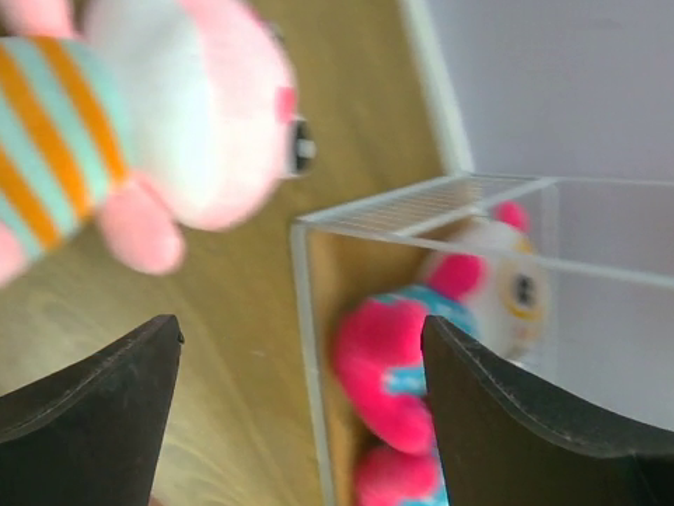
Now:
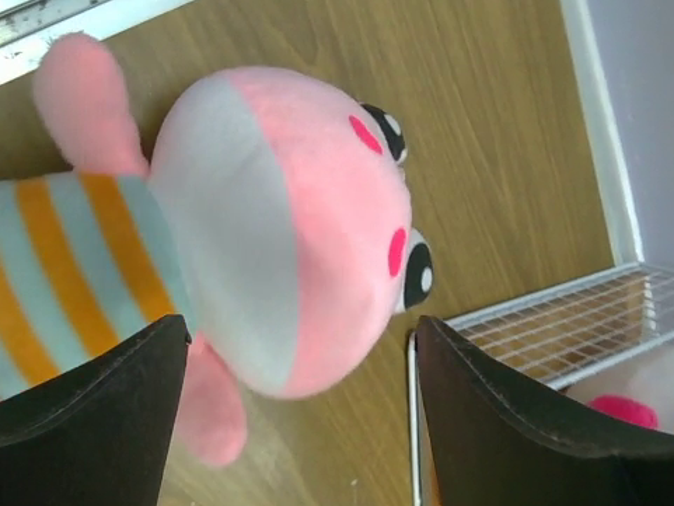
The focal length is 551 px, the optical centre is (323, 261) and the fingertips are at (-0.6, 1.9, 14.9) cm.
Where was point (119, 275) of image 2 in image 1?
[73, 110]
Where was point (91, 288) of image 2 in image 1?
[51, 118]
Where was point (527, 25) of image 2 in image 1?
out of view
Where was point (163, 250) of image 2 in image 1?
[106, 94]
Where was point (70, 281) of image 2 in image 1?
[33, 112]
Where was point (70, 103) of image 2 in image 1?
out of view
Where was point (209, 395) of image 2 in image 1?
[148, 215]
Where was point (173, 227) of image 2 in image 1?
[112, 78]
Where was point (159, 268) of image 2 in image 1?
[104, 108]
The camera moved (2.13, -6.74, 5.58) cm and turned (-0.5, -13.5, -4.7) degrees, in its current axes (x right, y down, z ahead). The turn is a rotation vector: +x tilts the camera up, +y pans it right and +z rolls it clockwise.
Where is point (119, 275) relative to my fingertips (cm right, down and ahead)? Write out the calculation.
Same point in image 1: (73, 110)
Lens distortion: small
Corrected for the turn = (73, 110) rotated by (0.5, 13.5, 4.7) degrees = (228, 102)
Parallax in y = 102 - 275 = -173 px
Pixels from centre = 102 - 261 = -159 px
Depth = (focal length * move down - pixels from centre * move ahead) / parallax = (551 * (-6.74) - (-159) * 5.58) / (-173) = (-3713.74 - (-887.22)) / (-173) = -2826.52 / (-173) = 16.3 cm
Right of the camera = (x - centre x) * depth / focal length = (119 - 323) * 16.3 / 551 = -6.0 cm
Down from the camera = (y - centre y) * depth / focal length = (275 - 261) * 16.3 / 551 = 0.4 cm
From the fingertips = (right, down, depth) - fingertips = (-6.0, 0.4, 16.3) - (-0.6, 1.9, 14.9) = (-5.4, -1.5, 1.4) cm
Between the fingers? no
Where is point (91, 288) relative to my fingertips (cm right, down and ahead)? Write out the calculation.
Same point in image 1: (51, 118)
Lens distortion: small
Corrected for the turn = (51, 118) rotated by (0.5, 13.5, 4.7) degrees = (209, 109)
Parallax in y = 109 - 288 = -179 px
Pixels from centre = 109 - 261 = -152 px
Depth = (focal length * move down - pixels from centre * move ahead) / parallax = (551 * (-6.74) - (-152) * 5.58) / (-179) = (-3713.74 - (-848.16)) / (-179) = -2865.58 / (-179) = 16.0 cm
Right of the camera = (x - centre x) * depth / focal length = (91 - 323) * 16.0 / 551 = -6.7 cm
Down from the camera = (y - centre y) * depth / focal length = (288 - 261) * 16.0 / 551 = 0.8 cm
From the fingertips = (right, down, depth) - fingertips = (-6.7, 0.8, 16.0) - (-0.6, 1.9, 14.9) = (-6.1, -1.1, 1.1) cm
Between the fingers? no
